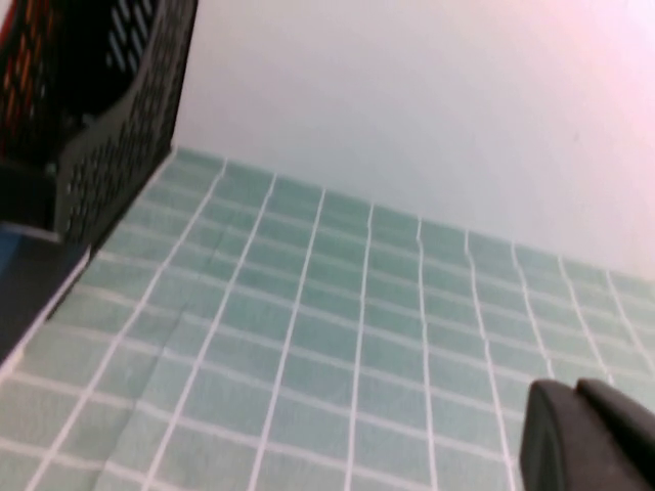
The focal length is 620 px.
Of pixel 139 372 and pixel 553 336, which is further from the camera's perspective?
pixel 553 336

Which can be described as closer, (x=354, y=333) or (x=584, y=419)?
(x=584, y=419)

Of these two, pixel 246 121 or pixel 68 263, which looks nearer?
pixel 68 263

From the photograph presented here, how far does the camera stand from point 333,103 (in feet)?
1.758

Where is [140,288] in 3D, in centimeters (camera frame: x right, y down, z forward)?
(-11.5, 2.4, 40.0)

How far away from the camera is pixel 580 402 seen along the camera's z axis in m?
0.101

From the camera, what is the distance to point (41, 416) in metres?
0.306

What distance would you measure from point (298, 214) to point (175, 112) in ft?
0.457

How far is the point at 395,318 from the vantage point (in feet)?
1.474

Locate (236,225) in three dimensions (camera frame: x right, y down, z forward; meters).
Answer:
(-0.066, -0.022, 0.491)

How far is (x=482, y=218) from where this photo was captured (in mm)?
587

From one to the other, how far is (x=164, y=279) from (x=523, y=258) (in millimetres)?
336

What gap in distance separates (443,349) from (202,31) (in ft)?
1.045

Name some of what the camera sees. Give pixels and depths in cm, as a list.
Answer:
- book holder (114, 133): 38.3 cm

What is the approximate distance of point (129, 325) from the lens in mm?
371

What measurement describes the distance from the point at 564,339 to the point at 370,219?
189mm

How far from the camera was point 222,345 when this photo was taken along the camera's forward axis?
1.241 feet

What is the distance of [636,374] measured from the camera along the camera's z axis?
0.474m
